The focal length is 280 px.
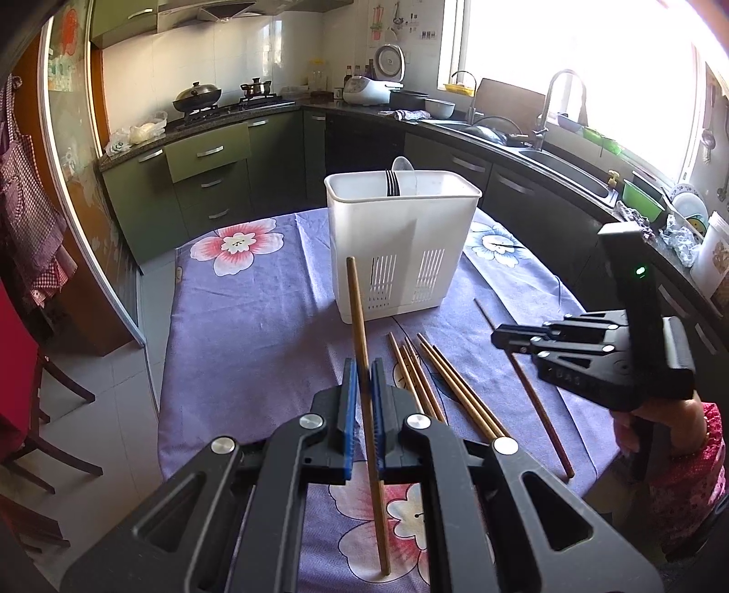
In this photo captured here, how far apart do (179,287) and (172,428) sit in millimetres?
221

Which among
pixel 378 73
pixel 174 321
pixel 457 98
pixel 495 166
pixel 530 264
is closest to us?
pixel 174 321

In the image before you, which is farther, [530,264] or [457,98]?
[457,98]

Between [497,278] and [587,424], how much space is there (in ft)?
0.83

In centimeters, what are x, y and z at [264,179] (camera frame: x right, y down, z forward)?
(-62.0, -75.3, 159.1)

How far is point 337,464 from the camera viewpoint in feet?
0.22

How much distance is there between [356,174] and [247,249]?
0.25 m

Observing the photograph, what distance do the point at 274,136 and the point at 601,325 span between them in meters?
1.77

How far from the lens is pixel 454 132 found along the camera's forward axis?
0.85 meters

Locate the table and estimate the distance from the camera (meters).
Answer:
[255, 319], 0.320 meters

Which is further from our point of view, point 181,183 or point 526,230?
point 181,183

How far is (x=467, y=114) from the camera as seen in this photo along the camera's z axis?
109.7 centimetres

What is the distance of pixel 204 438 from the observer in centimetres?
21.2

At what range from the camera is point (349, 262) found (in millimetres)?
159

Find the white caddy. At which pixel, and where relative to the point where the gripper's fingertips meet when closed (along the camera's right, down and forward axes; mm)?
(401,242), offset (36, -86, 120)

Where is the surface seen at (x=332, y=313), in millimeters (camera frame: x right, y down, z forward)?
(-36, 17, 333)

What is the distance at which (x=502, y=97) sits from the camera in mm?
977

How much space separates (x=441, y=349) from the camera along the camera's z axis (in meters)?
0.30

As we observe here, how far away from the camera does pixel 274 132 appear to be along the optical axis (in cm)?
141.3
